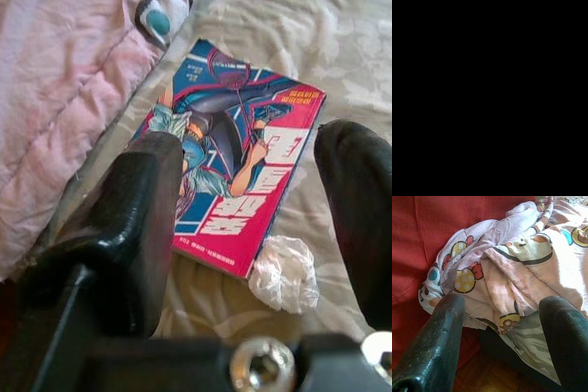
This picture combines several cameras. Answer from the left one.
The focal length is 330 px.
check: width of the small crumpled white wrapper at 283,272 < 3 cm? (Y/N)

N.

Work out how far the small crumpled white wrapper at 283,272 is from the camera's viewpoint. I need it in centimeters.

About 24.0 cm.

